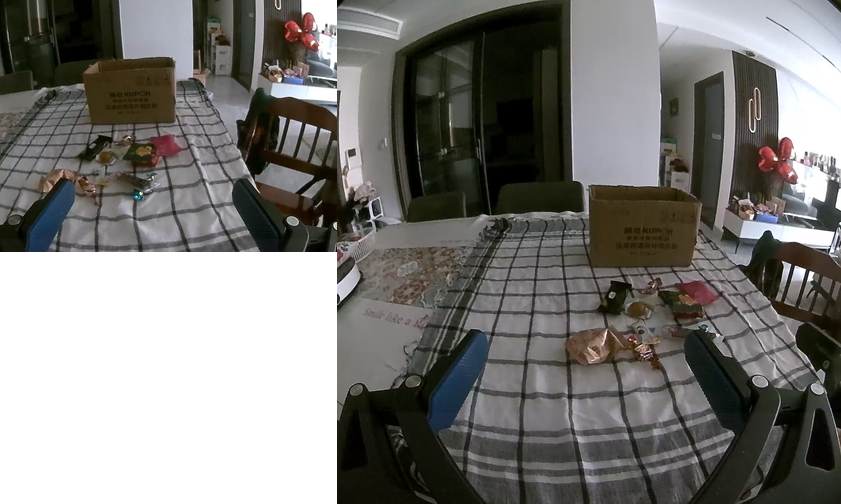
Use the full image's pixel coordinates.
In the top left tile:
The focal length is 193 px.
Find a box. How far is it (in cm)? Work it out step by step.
Location: (130, 95)
Opposite edges: (85, 93), (175, 89)
Apparent size = sqrt((175 - 85)**2 + (93 - 89)**2) = 90 px
True size ~ 22.9 cm
Depth = focal length * true size / apparent size = 193 * 22.9 / 90 = 49.1 cm
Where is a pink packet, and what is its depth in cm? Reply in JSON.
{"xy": [165, 145], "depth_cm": 39.6}
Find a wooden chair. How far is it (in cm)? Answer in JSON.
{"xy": [302, 163], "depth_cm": 46.5}
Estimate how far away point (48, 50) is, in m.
1.641
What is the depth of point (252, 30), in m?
2.467
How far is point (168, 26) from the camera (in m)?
1.438
